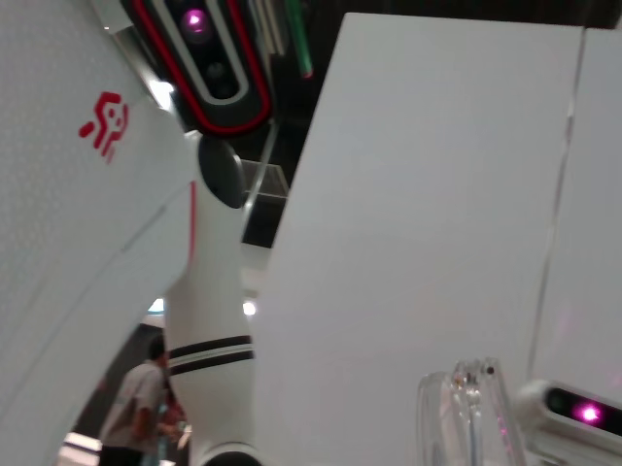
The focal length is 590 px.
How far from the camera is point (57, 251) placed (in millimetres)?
265

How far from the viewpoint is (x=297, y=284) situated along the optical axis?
858mm

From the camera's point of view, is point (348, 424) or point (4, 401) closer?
point (4, 401)

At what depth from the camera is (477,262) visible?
0.845m

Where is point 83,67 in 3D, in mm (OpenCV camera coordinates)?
(-97, -69, 245)

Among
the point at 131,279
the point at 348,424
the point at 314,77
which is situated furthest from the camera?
the point at 314,77

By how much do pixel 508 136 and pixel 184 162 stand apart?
656 millimetres

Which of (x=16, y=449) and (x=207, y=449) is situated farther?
(x=207, y=449)

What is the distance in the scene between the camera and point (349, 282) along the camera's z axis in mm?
853

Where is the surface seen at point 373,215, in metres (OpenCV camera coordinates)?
(0.084, -0.031, 0.886)

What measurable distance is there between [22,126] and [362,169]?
0.718 metres

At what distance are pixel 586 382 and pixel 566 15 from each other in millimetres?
2450

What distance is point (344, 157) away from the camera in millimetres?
925

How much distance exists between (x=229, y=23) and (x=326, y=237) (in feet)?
2.025

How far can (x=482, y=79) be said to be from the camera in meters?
0.930

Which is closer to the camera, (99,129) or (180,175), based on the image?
(99,129)

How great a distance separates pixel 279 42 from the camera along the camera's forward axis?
335.9cm

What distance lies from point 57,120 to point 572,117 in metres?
0.830

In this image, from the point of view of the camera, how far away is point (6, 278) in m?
0.234

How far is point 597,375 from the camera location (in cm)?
77.0

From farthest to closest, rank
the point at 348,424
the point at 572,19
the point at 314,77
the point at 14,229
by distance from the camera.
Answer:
1. the point at 314,77
2. the point at 572,19
3. the point at 348,424
4. the point at 14,229

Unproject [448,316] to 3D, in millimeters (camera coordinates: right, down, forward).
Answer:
(182, 114, 821)

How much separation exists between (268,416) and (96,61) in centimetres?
62.8
